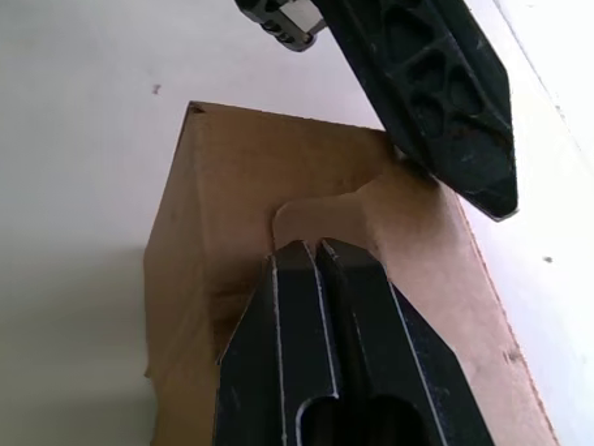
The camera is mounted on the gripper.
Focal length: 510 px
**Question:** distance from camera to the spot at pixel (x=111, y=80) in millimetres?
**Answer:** 192 millimeters

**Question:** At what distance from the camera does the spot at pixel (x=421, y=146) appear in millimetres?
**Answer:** 113 millimeters

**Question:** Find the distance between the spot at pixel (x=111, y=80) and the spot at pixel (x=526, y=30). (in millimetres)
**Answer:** 280 millimeters

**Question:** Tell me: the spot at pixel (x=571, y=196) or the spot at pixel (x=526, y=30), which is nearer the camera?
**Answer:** the spot at pixel (x=571, y=196)

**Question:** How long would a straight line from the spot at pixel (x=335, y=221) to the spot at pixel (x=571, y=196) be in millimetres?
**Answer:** 192 millimeters

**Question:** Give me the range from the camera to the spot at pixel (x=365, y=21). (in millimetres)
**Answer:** 108 millimeters

